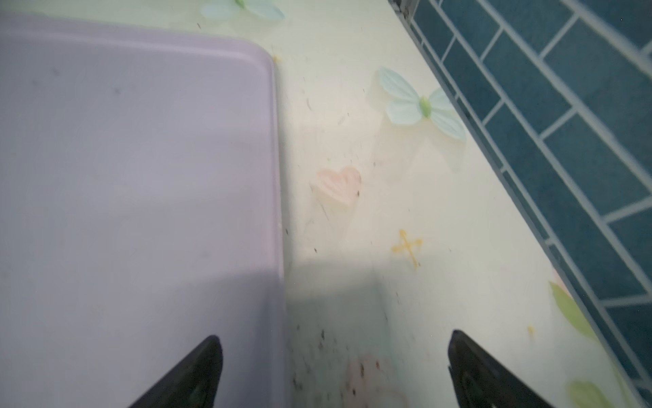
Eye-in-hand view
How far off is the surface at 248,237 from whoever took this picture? 14.5 cm
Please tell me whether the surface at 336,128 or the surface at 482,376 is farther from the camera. the surface at 336,128
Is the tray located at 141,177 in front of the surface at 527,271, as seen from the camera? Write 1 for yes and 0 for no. 1
